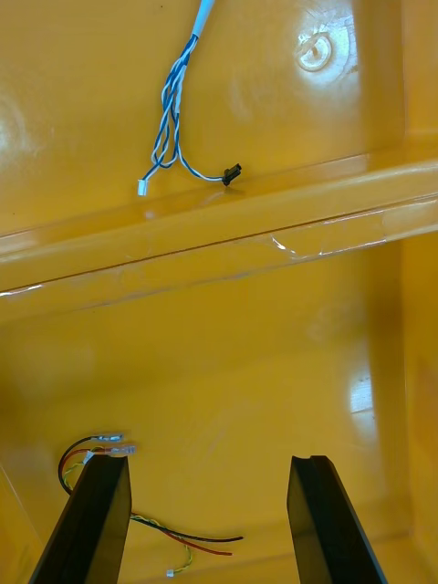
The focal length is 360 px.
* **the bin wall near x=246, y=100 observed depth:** 192 mm.
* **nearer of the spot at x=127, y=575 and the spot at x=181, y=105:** The spot at x=181, y=105.
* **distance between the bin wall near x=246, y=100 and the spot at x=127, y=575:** 373 mm.
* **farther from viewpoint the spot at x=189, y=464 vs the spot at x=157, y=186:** The spot at x=189, y=464.
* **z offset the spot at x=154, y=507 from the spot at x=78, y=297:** 124 mm.
